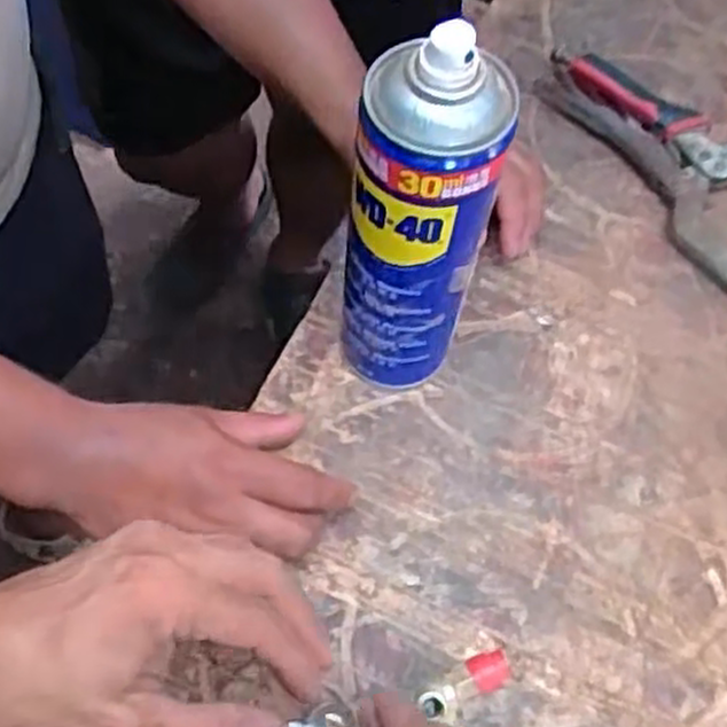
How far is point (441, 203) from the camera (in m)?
0.408
